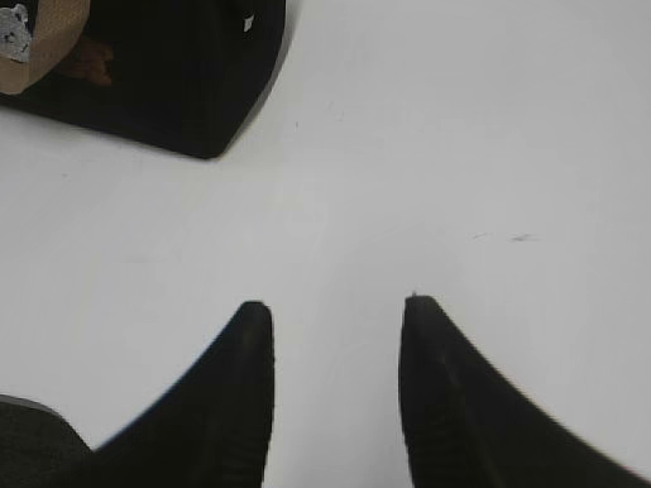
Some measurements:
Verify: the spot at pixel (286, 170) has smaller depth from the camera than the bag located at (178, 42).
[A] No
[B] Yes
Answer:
A
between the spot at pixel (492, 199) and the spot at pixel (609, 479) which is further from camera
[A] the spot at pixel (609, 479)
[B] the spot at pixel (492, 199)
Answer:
B
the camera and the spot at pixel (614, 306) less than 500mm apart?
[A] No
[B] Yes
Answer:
B
